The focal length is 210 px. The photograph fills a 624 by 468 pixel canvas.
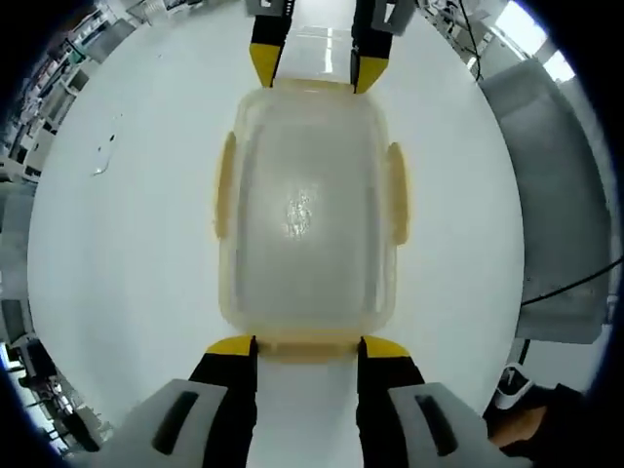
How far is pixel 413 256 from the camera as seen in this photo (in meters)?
0.158

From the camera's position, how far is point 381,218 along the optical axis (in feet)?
0.526

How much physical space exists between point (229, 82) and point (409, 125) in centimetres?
20.8

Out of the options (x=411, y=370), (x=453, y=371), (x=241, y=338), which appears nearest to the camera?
(x=411, y=370)

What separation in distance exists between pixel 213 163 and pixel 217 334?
15.1 cm

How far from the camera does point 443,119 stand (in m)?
0.175

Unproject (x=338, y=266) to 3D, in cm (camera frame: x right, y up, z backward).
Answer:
(2.3, -1.9, -15.1)

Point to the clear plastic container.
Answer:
(306, 210)

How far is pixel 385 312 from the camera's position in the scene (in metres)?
0.153

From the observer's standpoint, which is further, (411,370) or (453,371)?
(453,371)

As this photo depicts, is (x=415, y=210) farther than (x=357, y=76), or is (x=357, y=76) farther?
(x=415, y=210)

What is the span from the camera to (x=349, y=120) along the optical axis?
0.563 ft

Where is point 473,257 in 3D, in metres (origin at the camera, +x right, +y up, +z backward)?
(0.167, -0.016, -0.159)

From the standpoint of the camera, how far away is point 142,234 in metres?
0.157

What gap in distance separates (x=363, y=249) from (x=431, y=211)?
0.078 metres

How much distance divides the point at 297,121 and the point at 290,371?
22.3cm

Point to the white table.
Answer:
(127, 244)

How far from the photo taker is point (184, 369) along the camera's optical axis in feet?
0.475

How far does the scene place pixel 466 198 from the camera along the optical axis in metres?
0.165
